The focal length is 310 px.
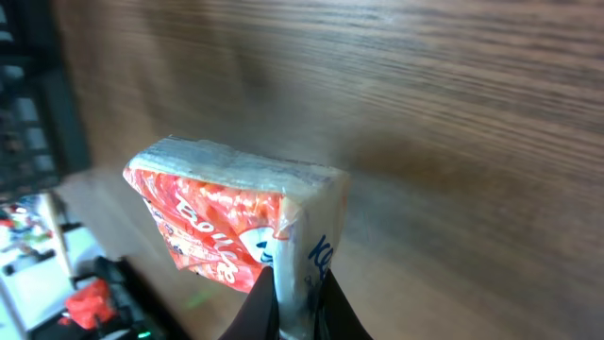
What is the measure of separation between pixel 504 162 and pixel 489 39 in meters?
0.039

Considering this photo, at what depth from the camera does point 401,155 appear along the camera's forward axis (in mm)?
122

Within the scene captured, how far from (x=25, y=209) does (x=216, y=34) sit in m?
2.051

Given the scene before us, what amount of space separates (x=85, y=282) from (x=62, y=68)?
2482 mm

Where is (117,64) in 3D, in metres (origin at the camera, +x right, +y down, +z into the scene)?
(-0.164, -0.095, 0.275)

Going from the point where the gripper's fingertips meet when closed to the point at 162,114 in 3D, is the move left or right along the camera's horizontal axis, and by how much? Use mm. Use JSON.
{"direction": "left", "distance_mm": 109}

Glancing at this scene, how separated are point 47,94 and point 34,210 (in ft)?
5.617

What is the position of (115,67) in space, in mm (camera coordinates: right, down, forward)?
(-168, -94, 279)

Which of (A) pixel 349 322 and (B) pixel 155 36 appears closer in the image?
(A) pixel 349 322

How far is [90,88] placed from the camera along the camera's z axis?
1.120 feet

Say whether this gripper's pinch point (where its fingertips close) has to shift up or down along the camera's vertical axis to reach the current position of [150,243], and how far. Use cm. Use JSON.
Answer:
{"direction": "down", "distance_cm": 5.3}

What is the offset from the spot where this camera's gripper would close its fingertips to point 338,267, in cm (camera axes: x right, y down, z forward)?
(2.1, 1.8, 7.0)

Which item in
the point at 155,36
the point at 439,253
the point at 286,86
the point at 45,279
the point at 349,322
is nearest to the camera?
the point at 349,322

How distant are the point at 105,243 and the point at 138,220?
0.724 feet

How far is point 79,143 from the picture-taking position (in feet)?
1.352

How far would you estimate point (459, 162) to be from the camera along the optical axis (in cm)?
10.9

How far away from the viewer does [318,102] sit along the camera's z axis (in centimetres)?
14.2

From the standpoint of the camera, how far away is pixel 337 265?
0.540ft

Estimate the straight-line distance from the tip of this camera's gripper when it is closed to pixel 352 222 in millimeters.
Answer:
61

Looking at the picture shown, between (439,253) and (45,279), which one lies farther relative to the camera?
(45,279)

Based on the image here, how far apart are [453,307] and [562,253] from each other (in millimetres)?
48

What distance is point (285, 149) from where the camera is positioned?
0.165 meters

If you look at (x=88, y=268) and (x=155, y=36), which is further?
(x=88, y=268)

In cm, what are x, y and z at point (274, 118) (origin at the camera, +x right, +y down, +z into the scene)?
(-1.3, -2.7, 16.3)

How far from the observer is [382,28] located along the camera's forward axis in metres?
0.113

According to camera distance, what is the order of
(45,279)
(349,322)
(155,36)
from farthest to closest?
(45,279), (155,36), (349,322)

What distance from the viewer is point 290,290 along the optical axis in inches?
2.85
